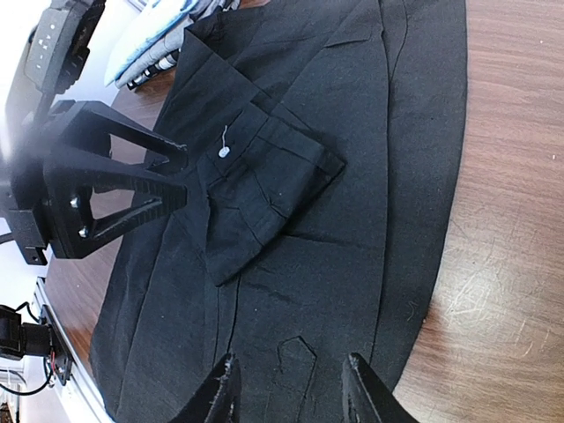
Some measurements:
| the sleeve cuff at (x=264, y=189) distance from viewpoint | 24.9 cm |
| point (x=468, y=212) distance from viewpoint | 17.6 cm |
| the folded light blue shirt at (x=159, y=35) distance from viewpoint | 36.9 cm |
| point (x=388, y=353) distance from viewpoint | 17.0 cm |
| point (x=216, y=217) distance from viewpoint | 27.5 cm |
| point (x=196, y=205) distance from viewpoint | 29.6 cm |
